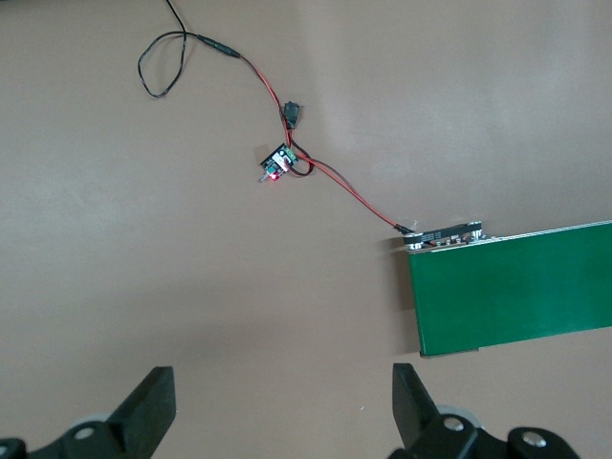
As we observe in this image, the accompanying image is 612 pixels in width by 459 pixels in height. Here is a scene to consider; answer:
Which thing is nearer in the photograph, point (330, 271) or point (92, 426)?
point (92, 426)

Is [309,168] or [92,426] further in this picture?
[309,168]

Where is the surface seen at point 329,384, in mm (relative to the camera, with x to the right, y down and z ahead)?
(33, 245, 599)

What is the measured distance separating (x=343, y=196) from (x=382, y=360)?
27.0 centimetres

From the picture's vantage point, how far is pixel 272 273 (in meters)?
0.585

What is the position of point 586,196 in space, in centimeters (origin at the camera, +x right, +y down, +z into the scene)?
(43.5, -5.8, 57.6)

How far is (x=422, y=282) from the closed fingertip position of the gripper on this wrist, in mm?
393

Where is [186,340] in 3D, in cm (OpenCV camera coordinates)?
(-19.6, 17.2, 59.3)

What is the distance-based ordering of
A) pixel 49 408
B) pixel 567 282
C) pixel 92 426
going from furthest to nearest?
pixel 49 408 > pixel 567 282 > pixel 92 426

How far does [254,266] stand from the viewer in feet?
1.915

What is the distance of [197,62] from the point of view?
1.826ft

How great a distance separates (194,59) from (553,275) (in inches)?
23.98

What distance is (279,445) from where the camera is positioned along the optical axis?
0.607 metres

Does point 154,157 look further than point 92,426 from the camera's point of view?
Yes

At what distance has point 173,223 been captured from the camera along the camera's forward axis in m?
0.578

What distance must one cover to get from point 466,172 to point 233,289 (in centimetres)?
40.6

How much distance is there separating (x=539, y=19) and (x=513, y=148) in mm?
194

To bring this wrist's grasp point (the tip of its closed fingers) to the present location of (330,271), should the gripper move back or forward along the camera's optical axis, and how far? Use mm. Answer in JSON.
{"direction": "forward", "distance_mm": 420}

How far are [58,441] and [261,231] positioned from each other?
1.582 feet

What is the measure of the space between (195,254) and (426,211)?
367mm

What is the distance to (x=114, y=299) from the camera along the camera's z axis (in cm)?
58.7

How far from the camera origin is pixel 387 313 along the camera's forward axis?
590 mm

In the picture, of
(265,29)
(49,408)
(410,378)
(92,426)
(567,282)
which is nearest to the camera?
(92,426)

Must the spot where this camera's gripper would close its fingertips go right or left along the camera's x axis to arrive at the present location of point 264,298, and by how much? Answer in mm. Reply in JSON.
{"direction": "left", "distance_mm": 60}

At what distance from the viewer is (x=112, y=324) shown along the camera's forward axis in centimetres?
59.0

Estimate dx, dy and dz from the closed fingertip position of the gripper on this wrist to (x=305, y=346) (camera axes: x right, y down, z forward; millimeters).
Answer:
(5, 119, 430)

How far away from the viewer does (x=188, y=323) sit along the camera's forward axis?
591mm
